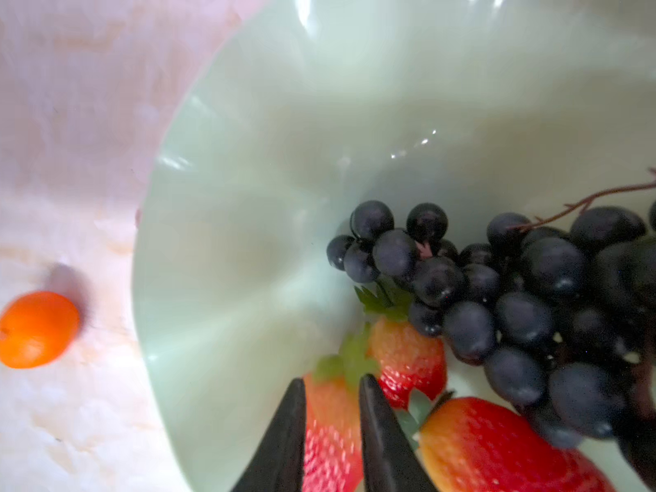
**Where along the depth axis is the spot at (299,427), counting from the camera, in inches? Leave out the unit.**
3.2

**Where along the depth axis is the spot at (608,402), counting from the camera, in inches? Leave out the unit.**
3.0

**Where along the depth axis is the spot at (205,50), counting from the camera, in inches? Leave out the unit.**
6.6

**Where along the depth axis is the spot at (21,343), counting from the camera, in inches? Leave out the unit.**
6.5

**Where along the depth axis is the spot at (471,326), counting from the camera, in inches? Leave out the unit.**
3.8

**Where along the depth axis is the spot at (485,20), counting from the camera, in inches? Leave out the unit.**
3.6

